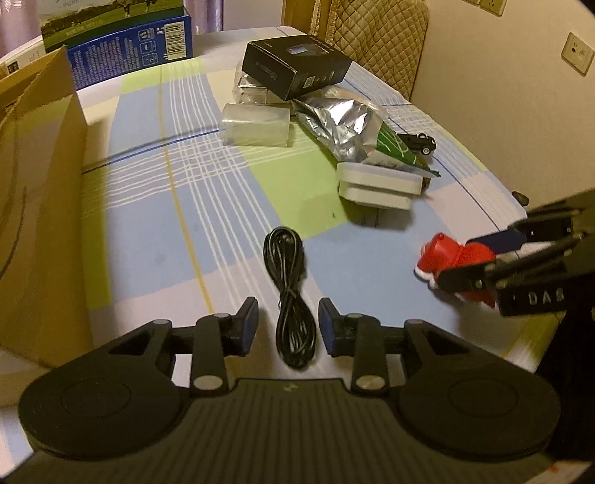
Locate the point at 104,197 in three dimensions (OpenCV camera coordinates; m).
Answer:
(-0.192, -0.038, 0.232)

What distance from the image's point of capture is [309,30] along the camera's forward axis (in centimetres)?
62.6

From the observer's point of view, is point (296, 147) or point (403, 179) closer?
point (403, 179)

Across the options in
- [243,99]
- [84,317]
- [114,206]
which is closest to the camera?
[84,317]

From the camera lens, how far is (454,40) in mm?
575

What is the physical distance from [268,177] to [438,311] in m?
0.196

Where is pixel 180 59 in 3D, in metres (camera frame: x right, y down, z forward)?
(-0.212, -0.331, 0.412)

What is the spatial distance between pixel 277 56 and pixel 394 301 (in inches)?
10.52

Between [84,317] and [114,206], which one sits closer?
[84,317]

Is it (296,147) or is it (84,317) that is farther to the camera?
(296,147)

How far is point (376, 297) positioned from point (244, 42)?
57.3 centimetres

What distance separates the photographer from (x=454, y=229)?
0.247 meters

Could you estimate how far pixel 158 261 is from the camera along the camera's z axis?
0.663 ft

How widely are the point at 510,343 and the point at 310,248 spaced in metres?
0.211

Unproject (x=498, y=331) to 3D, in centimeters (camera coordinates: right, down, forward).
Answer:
(18.8, 8.8, 18.6)

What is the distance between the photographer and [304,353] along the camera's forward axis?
0.162m

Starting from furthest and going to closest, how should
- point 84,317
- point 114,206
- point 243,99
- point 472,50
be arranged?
point 472,50 → point 243,99 → point 114,206 → point 84,317

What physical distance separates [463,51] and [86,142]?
948mm

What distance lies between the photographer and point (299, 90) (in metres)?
0.281

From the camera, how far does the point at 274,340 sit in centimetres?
17.2

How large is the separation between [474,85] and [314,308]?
2.751 feet

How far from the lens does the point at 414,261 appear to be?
0.222m

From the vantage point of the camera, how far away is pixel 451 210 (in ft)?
0.857
